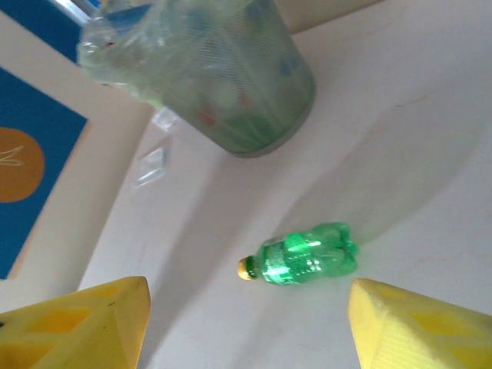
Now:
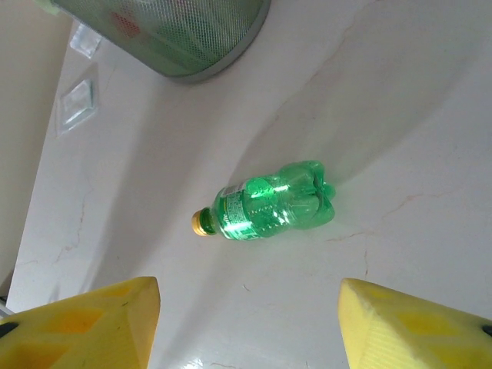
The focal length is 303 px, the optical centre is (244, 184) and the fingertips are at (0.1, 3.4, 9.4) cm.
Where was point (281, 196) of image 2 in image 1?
[313, 249]
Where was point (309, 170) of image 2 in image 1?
[338, 229]
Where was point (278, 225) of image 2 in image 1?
[310, 271]
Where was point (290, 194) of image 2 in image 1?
[321, 247]
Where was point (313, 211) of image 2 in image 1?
[339, 261]
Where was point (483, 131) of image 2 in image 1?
[481, 209]
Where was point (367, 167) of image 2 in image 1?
[387, 231]
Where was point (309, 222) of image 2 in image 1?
[335, 271]
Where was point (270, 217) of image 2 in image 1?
[303, 264]
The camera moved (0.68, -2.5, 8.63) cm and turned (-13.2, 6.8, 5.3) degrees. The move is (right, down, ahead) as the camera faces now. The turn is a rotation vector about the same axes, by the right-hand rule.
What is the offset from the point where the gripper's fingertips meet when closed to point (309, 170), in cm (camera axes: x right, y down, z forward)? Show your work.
Match in image 1: (338, 229)
Lens distortion: small
Corrected for the turn = (338, 229) rotated by (13.2, -6.8, -5.3) degrees = (300, 152)
Shift in y = 152 - 170 = -18 px
Pixels from centre = 152 - 184 = -32 px
Depth = (focal length · move down - pixels from centre · move ahead) / shift = (303 · (-2.5) - (-32) · 8.63) / (-18) = (-757.5 - (-276.16)) / (-18) = -481.34 / (-18) = 26.7 cm
Right of the camera = (x - centre x) · depth / focal length = (309 - 244) · 26.7 / 303 = 5.7 cm
Down from the camera = (y - centre y) · depth / focal length = (170 - 184) · 26.7 / 303 = -1.2 cm
Offset = (right, down, depth) - fingertips = (5.7, -1.2, 26.7) - (0.1, 3.4, 9.4) = (5.6, -4.6, 17.3) cm
Between the fingers? no
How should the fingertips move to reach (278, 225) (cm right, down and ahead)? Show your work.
Match in image 1: (310, 271)
Lens distortion: small
Corrected for the turn = (310, 271) rotated by (13.2, -6.8, -5.3) degrees = (276, 194)
Shift in y = 194 - 225 = -31 px
Pixels from centre = 194 - 184 = 10 px
Depth = (focal length · move down - pixels from centre · move ahead) / shift = (303 · (-2.5) - 10 · 8.63) / (-31) = (-757.5 - 86.3) / (-31) = -843.8 / (-31) = 27.2 cm
Right of the camera = (x - centre x) · depth / focal length = (278 - 244) · 27.2 / 303 = 3.1 cm
Down from the camera = (y - centre y) · depth / focal length = (225 - 184) · 27.2 / 303 = 3.7 cm
Offset = (right, down, depth) - fingertips = (3.1, 3.7, 27.2) - (0.1, 3.4, 9.4) = (3.0, 0.3, 17.8) cm
Between the fingers? no
